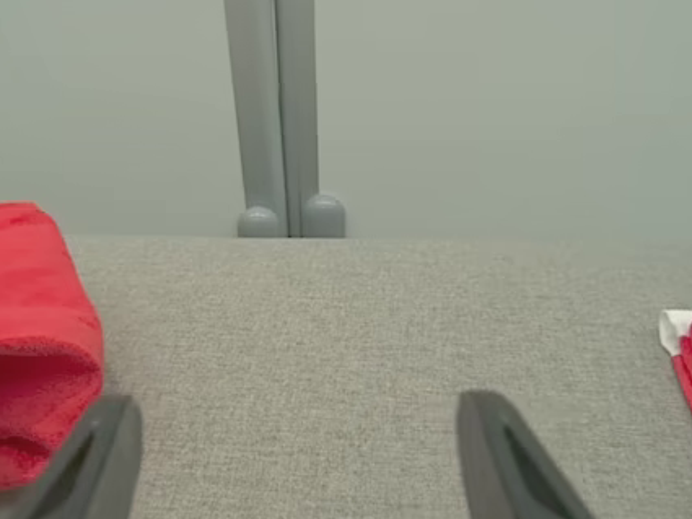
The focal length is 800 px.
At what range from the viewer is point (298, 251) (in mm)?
393

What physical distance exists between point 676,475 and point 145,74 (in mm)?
540

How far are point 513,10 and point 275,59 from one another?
0.609 feet

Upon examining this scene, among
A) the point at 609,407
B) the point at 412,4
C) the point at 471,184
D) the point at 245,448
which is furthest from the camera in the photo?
the point at 471,184

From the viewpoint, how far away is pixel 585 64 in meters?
0.662

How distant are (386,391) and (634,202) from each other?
1.655ft

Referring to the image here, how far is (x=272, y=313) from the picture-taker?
1.065 ft

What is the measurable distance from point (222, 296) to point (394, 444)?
0.392 feet

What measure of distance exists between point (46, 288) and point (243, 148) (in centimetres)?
45.3

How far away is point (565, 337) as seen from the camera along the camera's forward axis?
0.310 metres

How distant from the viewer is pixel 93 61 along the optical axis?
0.657 metres

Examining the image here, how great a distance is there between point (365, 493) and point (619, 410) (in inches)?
3.71

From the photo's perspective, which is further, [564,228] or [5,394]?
[564,228]

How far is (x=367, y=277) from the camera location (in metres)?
0.363

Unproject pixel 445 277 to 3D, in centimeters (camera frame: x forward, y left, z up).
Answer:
(36.3, -4.4, -0.9)

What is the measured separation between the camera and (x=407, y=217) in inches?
28.83

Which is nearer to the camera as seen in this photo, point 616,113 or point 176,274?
point 176,274

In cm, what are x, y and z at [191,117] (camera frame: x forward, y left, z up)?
(67.7, 12.9, 11.7)

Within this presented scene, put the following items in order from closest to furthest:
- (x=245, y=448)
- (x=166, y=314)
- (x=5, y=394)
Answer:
(x=5, y=394) < (x=245, y=448) < (x=166, y=314)

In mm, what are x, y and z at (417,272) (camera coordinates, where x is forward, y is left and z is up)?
(367, -32, -7)

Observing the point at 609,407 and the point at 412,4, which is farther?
the point at 412,4

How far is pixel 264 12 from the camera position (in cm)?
64.3

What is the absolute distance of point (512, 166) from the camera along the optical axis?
70.5 centimetres
